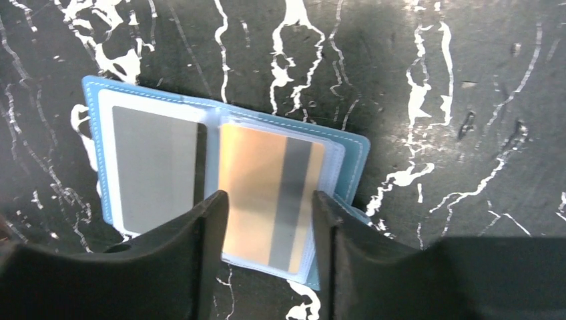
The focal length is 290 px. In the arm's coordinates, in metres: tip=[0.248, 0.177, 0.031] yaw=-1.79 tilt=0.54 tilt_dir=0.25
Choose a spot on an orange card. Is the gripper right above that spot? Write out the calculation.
Orange card: at (257, 193)
Where the gripper would land: (272, 190)
Error right in the picture ≈ -0.009 m
Error up in the picture ≈ -0.003 m
Picture right, in the arm's axes = (cos(yaw), sin(yaw)) = (cos(-1.79), sin(-1.79)) = (-0.217, -0.976)
Picture up, in the arm's axes = (-sin(yaw), cos(yaw)) = (0.976, -0.217)
Move = error right × picture right + error up × picture up = -0.009 × (-0.217, -0.976) + (-0.003) × (0.976, -0.217) = (-0.001, 0.009) m
Target = tip + move = (0.248, 0.177) + (-0.001, 0.009) = (0.247, 0.186) m
Distance to move = √((-0.001)² + 0.009²) = 0.009 m
Lined up (within 0.02 m)? 0.009 < 0.02, so yes
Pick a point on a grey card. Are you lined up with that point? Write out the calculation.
Grey card: at (153, 170)
Where the gripper would land: (272, 190)
Error right in the picture ≈ -0.072 m
Error up in the picture ≈ 0.005 m
Picture right, in the arm's axes = (cos(yaw), sin(yaw)) = (cos(-1.79), sin(-1.79)) = (-0.217, -0.976)
Picture up, in the arm's axes = (-sin(yaw), cos(yaw)) = (0.976, -0.217)
Move = error right × picture right + error up × picture up = -0.072 × (-0.217, -0.976) + 0.005 × (0.976, -0.217) = (0.021, 0.069) m
Target = tip + move = (0.248, 0.177) + (0.021, 0.069) = (0.269, 0.246) m
Distance to move = √(0.021² + 0.069²) = 0.072 m
Lined up (within 0.02 m)? 0.072 ≥ 0.02, so no
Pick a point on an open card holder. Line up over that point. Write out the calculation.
Open card holder: at (93, 133)
Where the gripper would land: (272, 190)
Error right in the picture ≈ -0.111 m
Error up in the picture ≈ 0.024 m
Picture right, in the arm's axes = (cos(yaw), sin(yaw)) = (cos(-1.79), sin(-1.79)) = (-0.217, -0.976)
Picture up, in the arm's axes = (-sin(yaw), cos(yaw)) = (0.976, -0.217)
Move = error right × picture right + error up × picture up = -0.111 × (-0.217, -0.976) + 0.024 × (0.976, -0.217) = (0.048, 0.103) m
Target = tip + move = (0.248, 0.177) + (0.048, 0.103) = (0.296, 0.280) m
Distance to move = √(0.048² + 0.103²) = 0.114 m
Already lined up (within 0.02 m)? 0.114 ≥ 0.02, so no
